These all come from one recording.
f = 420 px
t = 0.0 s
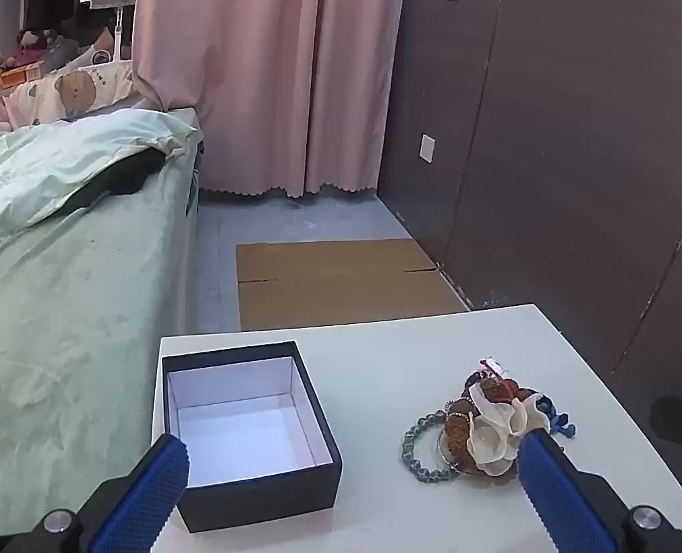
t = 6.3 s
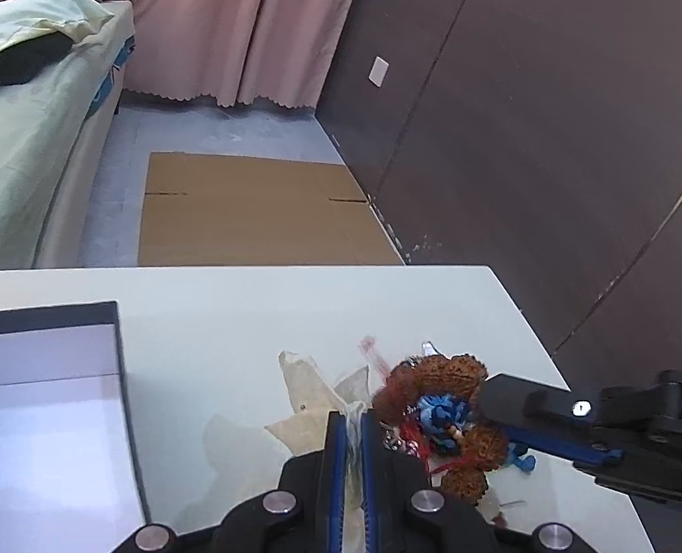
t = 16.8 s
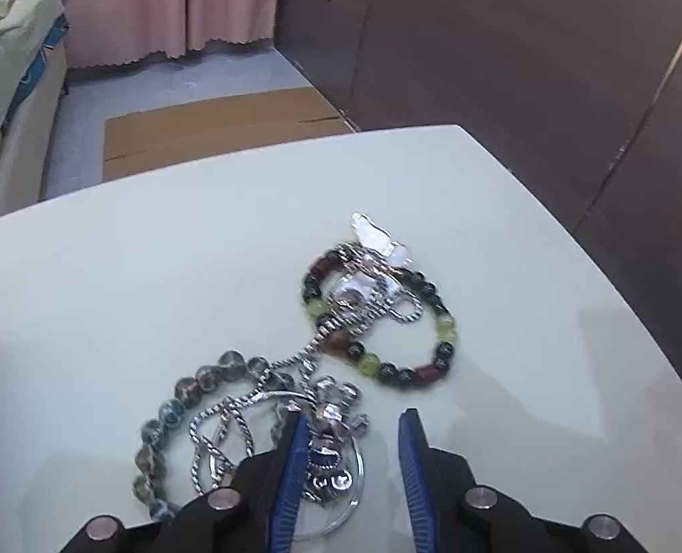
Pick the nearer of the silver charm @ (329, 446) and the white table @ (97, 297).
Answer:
The silver charm.
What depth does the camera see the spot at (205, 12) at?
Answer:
1.222 m.
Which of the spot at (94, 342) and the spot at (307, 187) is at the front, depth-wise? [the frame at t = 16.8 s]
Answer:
The spot at (94, 342).
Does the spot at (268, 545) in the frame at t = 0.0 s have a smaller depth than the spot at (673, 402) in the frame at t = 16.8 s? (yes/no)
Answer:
No.
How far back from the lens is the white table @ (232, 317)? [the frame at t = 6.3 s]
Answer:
0.261 m.
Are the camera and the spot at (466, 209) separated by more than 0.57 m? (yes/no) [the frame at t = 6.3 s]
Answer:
Yes.
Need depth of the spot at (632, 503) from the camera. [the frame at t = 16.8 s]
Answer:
0.122 m.
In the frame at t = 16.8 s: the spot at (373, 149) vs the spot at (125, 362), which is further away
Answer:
The spot at (373, 149).
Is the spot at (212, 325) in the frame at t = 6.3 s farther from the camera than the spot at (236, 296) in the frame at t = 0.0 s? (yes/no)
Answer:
No.
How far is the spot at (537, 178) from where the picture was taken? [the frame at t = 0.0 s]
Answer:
0.920 m.
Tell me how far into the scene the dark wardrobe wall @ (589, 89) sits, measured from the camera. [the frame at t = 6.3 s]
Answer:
0.596 m.
